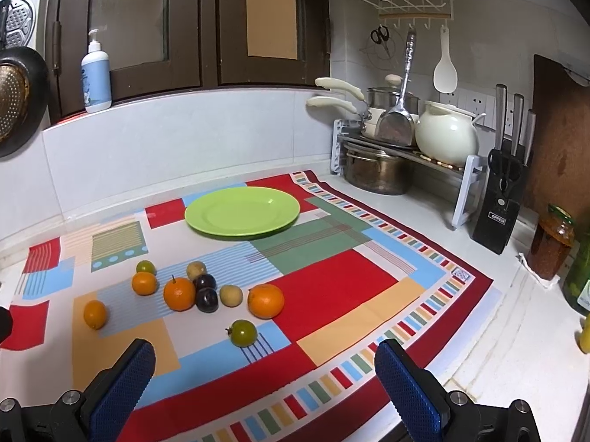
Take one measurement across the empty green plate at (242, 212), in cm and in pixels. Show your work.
Actual size ≈ 21.3 cm
Opposite edges: (184, 212), (299, 212)
Size in the image = 299 - 184 = 115 px
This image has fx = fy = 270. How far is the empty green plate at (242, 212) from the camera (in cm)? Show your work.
Distance = focal length * actual size / size in the image = 270 * 21.3 / 115 = 50.0 cm
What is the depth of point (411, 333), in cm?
25.9
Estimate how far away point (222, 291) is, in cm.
30.1
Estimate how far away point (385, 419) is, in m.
0.183
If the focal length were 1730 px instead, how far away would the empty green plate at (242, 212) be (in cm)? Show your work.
Distance = focal length * actual size / size in the image = 1730 * 21.3 / 115 = 320.4 cm
